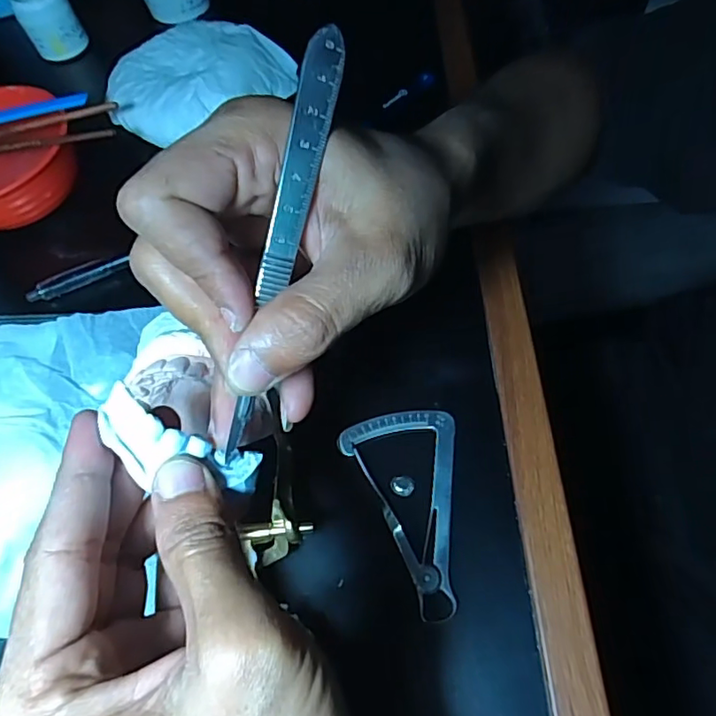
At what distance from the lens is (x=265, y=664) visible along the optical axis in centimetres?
13.7

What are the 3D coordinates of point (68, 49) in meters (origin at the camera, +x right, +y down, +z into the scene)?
(-0.252, -0.271, 0.478)

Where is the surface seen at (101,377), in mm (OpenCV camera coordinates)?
(-146, 11, 319)

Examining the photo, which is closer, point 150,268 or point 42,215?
point 150,268

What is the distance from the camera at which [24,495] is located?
11.20 inches

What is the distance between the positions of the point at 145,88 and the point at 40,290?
169 millimetres

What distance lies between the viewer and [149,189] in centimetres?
15.0

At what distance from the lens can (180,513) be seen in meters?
0.17

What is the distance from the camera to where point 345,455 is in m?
0.29

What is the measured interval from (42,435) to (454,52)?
3.317ft

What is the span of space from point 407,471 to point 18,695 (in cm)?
18.4

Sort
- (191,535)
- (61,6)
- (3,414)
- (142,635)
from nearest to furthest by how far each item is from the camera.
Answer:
1. (191,535)
2. (142,635)
3. (3,414)
4. (61,6)

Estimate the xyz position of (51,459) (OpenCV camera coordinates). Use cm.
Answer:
(-15.9, 5.2, 29.4)

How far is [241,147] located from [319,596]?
20.5 centimetres

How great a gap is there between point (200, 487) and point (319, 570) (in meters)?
0.12

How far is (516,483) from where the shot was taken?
27.7 centimetres

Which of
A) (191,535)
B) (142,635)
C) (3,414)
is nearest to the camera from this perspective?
(191,535)

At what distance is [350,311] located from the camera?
16.9 centimetres

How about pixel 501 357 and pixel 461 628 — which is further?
pixel 501 357

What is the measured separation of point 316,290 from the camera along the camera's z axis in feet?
0.54

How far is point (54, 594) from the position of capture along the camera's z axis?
6.01 inches

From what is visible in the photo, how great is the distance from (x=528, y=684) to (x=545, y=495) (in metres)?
0.08

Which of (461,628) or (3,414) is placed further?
(3,414)
